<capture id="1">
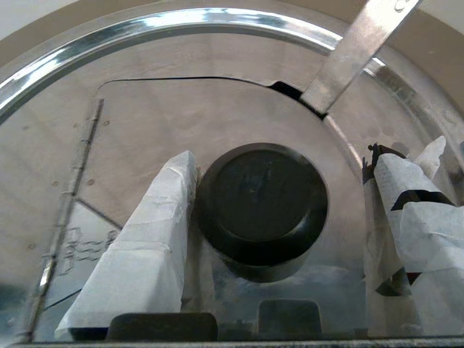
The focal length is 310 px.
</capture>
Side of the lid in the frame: left.
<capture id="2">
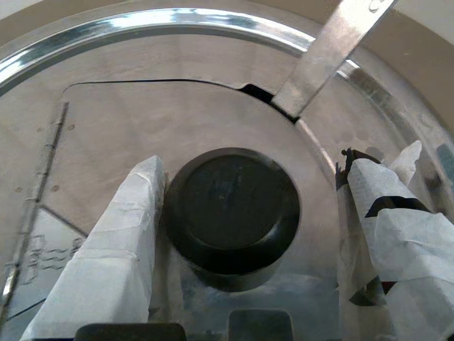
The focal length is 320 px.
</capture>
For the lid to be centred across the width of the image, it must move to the right.
